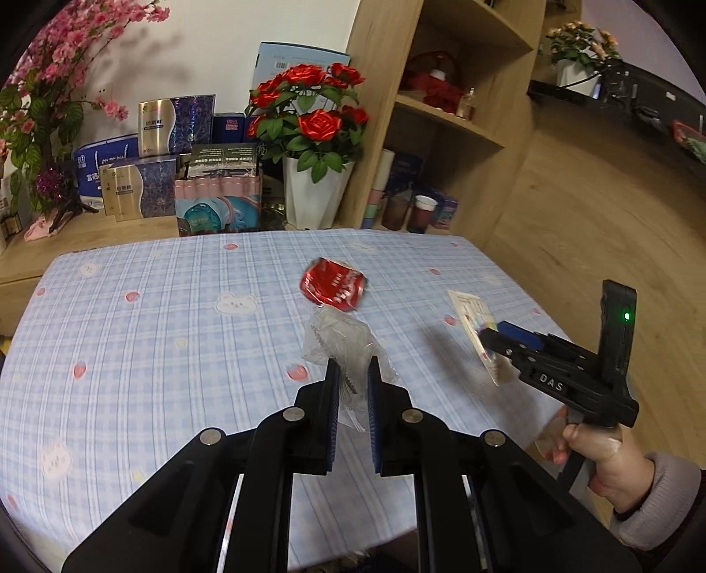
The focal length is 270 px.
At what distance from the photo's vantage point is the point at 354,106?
55.4 cm

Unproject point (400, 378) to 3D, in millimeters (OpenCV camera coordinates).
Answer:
(67, 116, 355)

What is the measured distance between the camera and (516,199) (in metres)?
0.755

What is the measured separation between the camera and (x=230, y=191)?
0.499 meters

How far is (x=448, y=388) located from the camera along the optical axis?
14.04 inches

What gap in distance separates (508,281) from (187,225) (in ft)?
2.726

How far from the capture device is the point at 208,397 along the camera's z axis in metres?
0.267

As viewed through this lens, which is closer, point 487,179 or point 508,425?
point 508,425

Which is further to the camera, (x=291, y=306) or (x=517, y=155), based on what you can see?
(x=517, y=155)

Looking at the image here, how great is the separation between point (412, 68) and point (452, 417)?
955 millimetres

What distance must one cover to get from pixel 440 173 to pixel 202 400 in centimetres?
100.4

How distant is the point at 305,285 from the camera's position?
41.4 centimetres

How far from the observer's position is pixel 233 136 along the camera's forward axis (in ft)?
2.030

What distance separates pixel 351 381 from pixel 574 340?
2.696 feet

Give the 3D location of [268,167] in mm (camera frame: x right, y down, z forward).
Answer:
(-244, -368, 712)

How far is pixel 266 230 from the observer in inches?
24.80

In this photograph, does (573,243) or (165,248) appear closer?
(165,248)

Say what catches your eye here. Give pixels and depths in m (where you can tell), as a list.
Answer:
- crushed red can (332,285): 0.429 m
- crumpled clear plastic wrapper (340,341)
- blue checked tablecloth (155,344): 0.295 m
